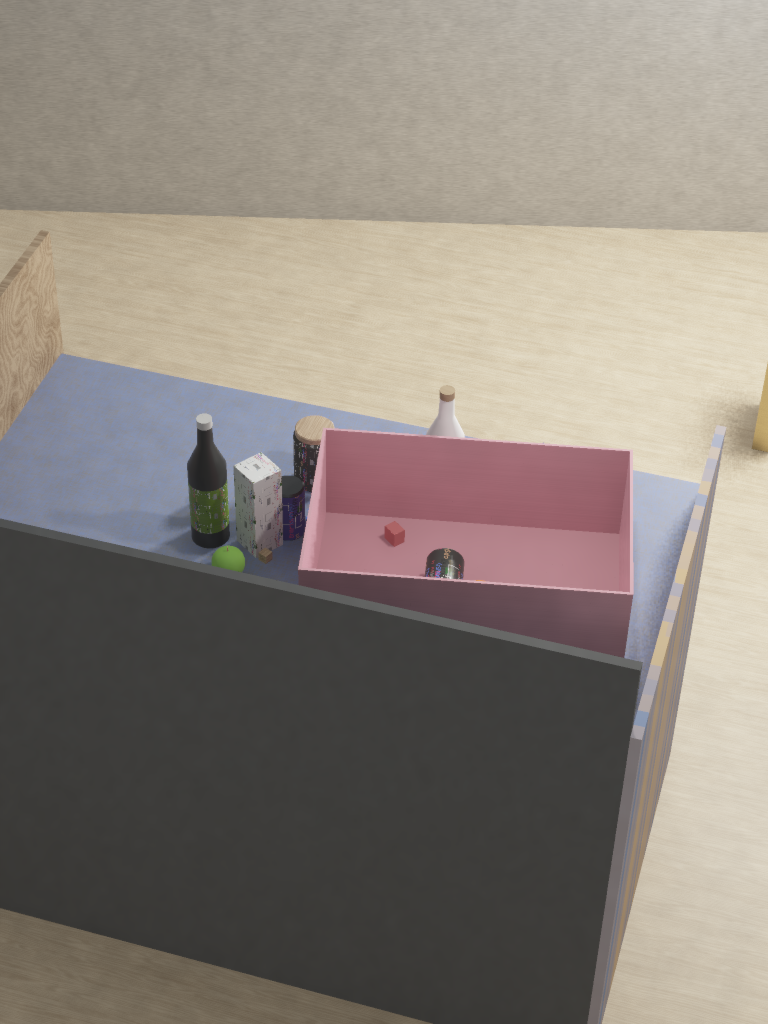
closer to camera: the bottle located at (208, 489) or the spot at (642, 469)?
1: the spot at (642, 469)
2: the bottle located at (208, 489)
2: the bottle located at (208, 489)
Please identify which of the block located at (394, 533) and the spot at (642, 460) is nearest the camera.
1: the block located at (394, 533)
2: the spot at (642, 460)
1: the block located at (394, 533)
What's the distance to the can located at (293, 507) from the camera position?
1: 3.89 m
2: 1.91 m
1: 3.89 m
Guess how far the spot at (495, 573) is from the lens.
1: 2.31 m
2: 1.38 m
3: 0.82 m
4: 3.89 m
4: 3.89 m
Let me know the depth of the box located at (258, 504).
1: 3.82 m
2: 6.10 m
1: 3.82 m
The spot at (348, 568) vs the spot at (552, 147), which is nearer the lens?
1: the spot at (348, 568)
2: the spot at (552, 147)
1: the spot at (348, 568)
